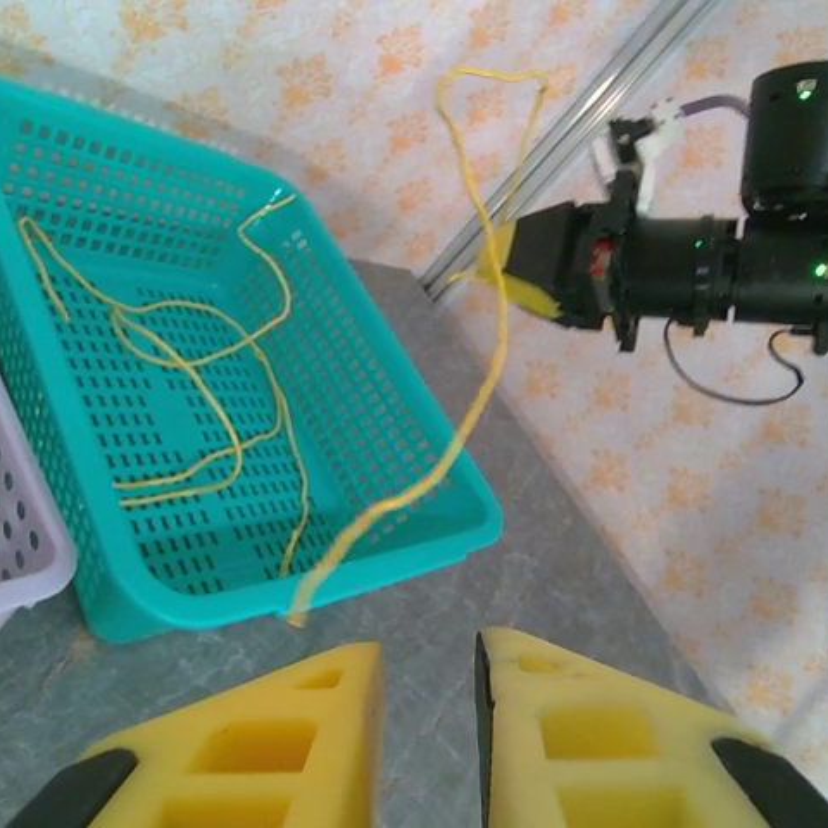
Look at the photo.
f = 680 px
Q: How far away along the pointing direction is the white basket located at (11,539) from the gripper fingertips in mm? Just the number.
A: 159
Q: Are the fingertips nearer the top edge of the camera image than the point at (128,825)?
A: yes
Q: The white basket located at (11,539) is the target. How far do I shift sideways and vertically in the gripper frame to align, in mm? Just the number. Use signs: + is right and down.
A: -179, 97
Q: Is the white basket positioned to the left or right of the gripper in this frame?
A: left
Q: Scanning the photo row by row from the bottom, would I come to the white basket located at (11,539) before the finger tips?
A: no
